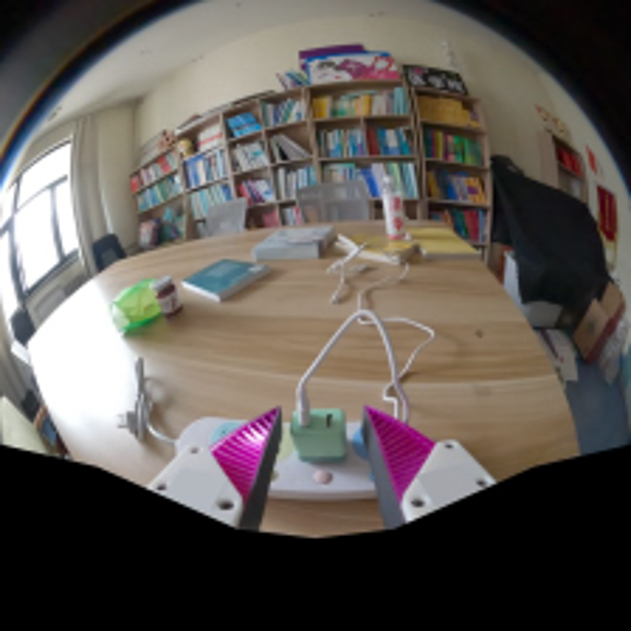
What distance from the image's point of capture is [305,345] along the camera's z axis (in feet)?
1.238

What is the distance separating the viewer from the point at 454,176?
150.6 cm

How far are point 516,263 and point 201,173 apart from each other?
2.818 metres

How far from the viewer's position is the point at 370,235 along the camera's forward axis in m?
0.832

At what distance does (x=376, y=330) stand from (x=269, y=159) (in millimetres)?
1985

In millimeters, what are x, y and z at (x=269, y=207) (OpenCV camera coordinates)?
(-425, -975, 2053)

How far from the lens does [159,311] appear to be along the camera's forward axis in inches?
20.79

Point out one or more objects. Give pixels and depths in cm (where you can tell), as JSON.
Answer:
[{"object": "small pale green charger", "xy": [319, 435], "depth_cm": 16.2}, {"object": "table", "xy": [170, 381], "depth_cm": 33.4}, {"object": "limp white cable", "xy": [384, 336]}]

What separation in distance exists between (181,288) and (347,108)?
1.890 meters

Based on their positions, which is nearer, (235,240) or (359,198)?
(235,240)

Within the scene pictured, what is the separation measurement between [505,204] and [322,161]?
1452 millimetres

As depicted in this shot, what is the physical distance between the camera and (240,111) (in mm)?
1599

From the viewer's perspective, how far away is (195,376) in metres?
0.342

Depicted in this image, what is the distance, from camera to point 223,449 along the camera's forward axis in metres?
0.093

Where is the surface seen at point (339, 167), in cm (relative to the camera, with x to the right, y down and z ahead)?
(18.7, -117.5, 171.1)

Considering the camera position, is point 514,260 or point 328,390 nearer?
point 328,390

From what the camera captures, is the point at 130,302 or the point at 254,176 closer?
the point at 130,302

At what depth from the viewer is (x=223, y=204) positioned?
201.4 centimetres
